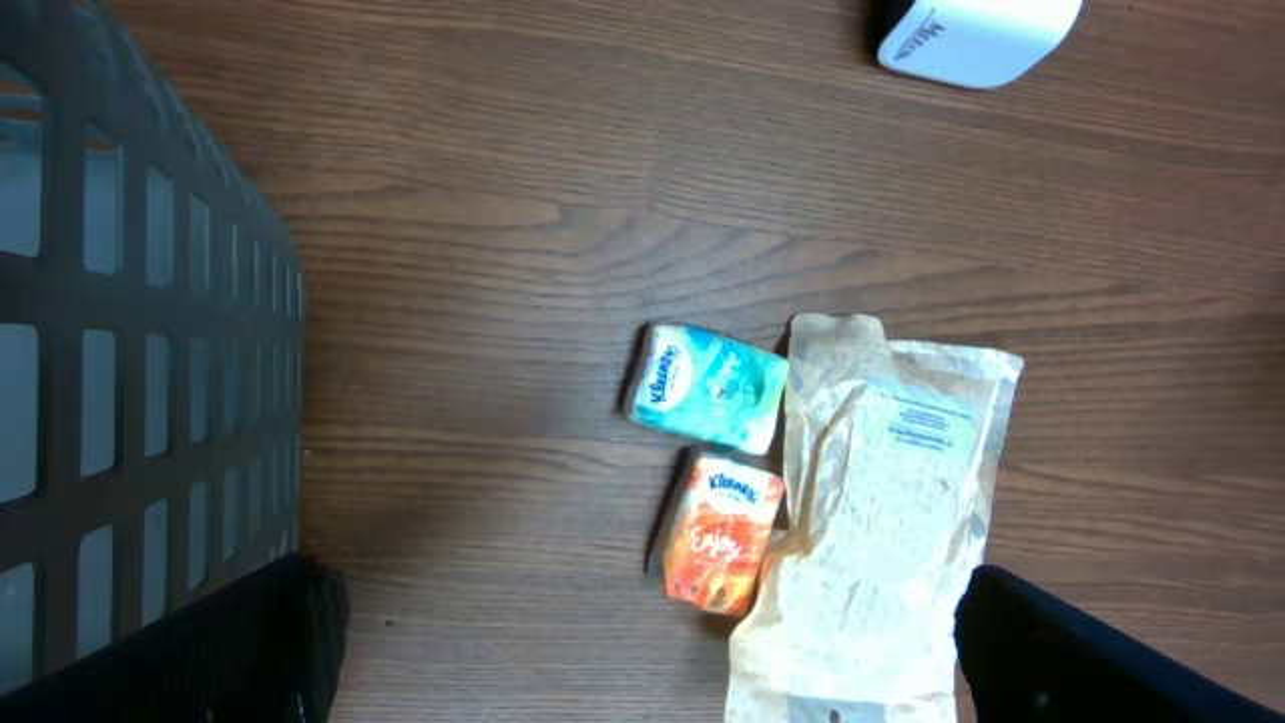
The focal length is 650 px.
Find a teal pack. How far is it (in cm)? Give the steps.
Location: (711, 380)
Endpoints: (639, 368), (777, 404)
Apparent span = √((777 - 639)² + (404 - 368)²) = 143 px
Real span ≈ 7.4 cm
Depth = focal length · real span / apparent span = 650 · 7.4 / 143 = 33.6 cm
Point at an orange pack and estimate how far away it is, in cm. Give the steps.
Location: (711, 543)
Endpoints: (693, 601), (742, 465)
Apparent span = √((742 - 693)² + (601 - 465)²) = 145 px
Real span ≈ 7.3 cm
Depth = focal length · real span / apparent span = 650 · 7.3 / 145 = 32.7 cm
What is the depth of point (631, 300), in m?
0.349
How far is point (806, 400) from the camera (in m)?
0.339
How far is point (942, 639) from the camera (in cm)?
35.9
